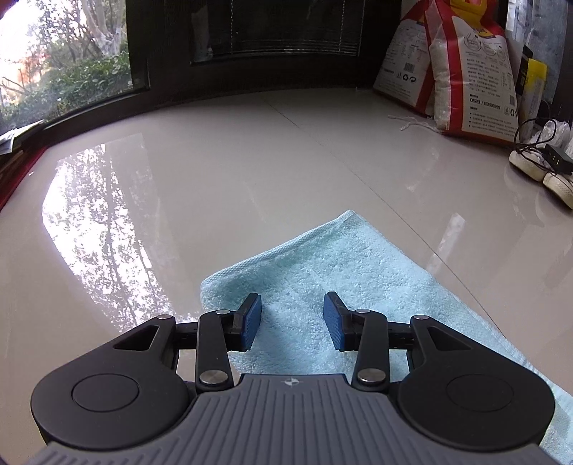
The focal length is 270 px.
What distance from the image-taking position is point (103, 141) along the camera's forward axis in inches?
16.00

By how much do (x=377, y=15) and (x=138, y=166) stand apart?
752 millimetres

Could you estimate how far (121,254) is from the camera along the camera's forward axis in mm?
202

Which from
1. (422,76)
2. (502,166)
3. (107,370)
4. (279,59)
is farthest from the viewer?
(279,59)

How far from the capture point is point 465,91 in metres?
0.382

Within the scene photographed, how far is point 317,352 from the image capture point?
137mm

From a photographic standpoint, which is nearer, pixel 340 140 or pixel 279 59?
pixel 340 140

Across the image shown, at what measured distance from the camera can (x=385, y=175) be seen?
12.30 inches

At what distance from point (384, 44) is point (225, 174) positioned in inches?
27.27

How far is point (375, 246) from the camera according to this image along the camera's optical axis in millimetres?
197

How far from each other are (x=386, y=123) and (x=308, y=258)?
1.317 ft

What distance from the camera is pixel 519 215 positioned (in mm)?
270

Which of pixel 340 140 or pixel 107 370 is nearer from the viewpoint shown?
pixel 107 370

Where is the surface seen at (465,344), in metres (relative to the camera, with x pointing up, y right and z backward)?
(-0.035, 0.054, -0.068)

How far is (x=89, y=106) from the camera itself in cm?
45.6

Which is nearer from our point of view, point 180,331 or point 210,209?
point 180,331

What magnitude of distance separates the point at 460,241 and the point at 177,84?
64.3 centimetres

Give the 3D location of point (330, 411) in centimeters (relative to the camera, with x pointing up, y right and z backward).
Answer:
(-3.8, 0.8, -4.9)

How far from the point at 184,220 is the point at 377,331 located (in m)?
0.207

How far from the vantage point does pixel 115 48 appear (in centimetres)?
41.5

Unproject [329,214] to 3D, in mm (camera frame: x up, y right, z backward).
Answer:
(20, 32, -251)

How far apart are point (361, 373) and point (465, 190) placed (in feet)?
1.095

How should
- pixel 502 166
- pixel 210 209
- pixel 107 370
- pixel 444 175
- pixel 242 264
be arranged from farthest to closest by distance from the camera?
pixel 502 166 > pixel 444 175 > pixel 210 209 > pixel 242 264 > pixel 107 370
